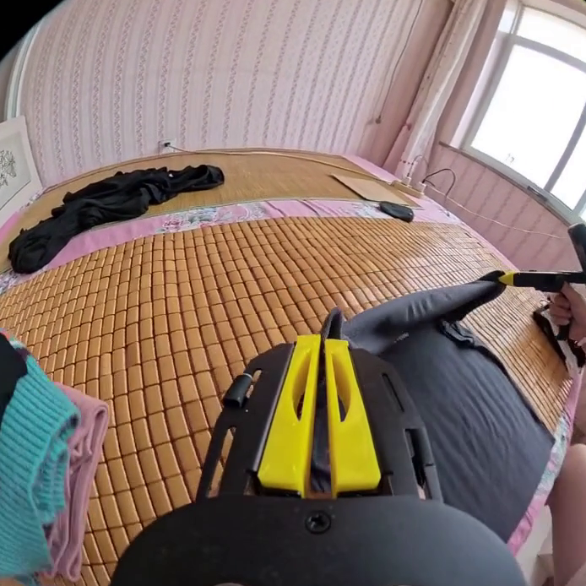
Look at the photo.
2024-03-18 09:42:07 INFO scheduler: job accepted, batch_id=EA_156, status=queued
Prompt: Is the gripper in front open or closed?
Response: Closed, or nearly so

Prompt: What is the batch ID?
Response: The batch ID is EA_156.

Prompt: How far from the camera would you say the spot @ (459, 404) is? Reply in plain English.
Response: The camera depth at the spot @ (459, 404) is 0.290 meters.

Prompt: how far apart the spot @ (459, 404) and the point at (248, 453)
Reply in plain English.
Response: The vector from the spot @ (459, 404) to the point at (248, 453) has a length of 0.385 meters.

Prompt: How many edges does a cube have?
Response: 12 edges

Prompt: Work out how far the point at (185, 238) is from the point at (480, 154). Reply in plain English.
Response: Between the point at (185, 238) and the point at (480, 154), the distance is 2.085 meters.

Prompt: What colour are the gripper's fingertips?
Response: Bright yellow

Prompt: The point at (504, 337) is how far from the camera? Reply in plain English.
Response: The image puts the point at (504, 337) at a depth of 0.433 meters.

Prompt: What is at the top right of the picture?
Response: A window

